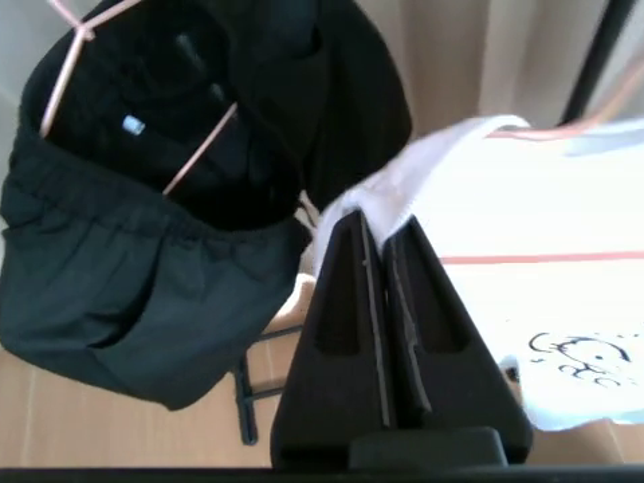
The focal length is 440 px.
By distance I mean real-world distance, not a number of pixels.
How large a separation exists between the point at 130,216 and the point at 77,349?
0.124m

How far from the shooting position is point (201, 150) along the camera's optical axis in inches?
15.70

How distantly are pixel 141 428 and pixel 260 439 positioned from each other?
1.303 ft

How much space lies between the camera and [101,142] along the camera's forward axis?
34.8cm

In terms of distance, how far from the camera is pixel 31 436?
57.08 inches

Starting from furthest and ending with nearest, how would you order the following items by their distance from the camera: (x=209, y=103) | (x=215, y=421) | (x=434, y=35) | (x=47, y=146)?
(x=215, y=421) > (x=434, y=35) > (x=209, y=103) > (x=47, y=146)

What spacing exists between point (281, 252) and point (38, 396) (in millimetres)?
1475

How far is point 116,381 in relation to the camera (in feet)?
1.403

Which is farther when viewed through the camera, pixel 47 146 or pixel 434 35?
pixel 434 35

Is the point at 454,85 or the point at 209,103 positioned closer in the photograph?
the point at 209,103

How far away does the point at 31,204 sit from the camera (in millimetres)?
297

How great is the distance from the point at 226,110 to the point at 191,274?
0.494ft

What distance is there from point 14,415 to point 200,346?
1.448m

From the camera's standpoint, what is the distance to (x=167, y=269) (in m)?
0.370

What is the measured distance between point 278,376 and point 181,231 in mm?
1008

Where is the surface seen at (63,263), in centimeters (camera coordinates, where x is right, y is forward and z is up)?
(-18.8, 32.5, -1.6)

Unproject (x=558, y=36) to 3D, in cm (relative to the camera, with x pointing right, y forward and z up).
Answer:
(34.4, 61.1, 29.7)

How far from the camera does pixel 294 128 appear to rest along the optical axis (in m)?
0.426

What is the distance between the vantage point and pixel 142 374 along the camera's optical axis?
0.436 metres

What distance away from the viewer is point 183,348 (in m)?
0.443

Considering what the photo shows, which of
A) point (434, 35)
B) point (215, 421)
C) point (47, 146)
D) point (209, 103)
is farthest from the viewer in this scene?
point (215, 421)

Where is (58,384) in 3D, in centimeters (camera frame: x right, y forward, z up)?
(-88.0, 148.7, -47.9)

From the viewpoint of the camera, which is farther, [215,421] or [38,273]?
[215,421]
